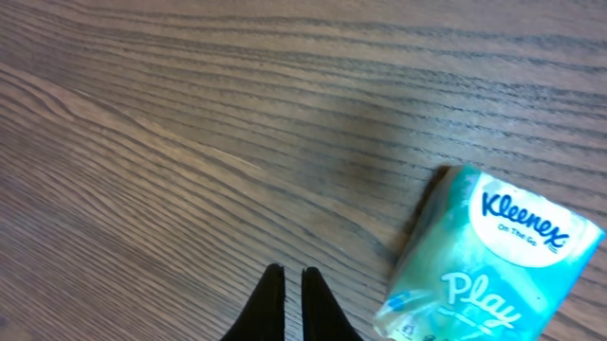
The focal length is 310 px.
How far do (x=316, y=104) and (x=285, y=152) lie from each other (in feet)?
0.091

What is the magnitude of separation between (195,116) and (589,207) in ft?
0.601

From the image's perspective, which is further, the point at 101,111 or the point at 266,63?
the point at 101,111

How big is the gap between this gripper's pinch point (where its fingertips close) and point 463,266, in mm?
55

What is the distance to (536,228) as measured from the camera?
0.322ft

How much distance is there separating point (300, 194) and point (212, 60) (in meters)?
0.084

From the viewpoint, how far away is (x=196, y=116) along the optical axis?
16.5cm

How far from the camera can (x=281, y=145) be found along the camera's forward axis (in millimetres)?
154

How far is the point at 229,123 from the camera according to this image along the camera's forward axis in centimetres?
16.0

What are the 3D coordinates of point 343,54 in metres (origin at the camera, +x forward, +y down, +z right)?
(0.145, -0.054, 0.020)

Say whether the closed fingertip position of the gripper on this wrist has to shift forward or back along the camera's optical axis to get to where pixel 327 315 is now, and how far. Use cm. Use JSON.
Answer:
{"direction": "back", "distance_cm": 3.2}

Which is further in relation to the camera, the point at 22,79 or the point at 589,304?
the point at 22,79

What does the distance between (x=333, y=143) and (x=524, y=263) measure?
86 mm

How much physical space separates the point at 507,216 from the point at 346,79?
8.7 centimetres

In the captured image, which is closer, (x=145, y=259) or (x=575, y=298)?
(x=575, y=298)

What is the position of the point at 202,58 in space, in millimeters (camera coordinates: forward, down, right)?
(163, -59, -52)

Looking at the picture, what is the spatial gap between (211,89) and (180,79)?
2.0 centimetres

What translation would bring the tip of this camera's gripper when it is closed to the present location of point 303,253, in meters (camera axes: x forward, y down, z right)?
(0.058, 0.007, 0.001)

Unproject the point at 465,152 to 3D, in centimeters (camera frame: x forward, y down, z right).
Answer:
(13.4, -0.8, 7.2)

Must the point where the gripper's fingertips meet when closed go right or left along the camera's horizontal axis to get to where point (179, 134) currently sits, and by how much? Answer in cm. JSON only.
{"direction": "left", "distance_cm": 6.6}

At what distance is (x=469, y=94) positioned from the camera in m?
0.133

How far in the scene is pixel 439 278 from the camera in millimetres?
107

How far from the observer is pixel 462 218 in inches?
4.15

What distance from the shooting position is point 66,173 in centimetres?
18.8

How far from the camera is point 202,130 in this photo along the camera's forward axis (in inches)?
6.47
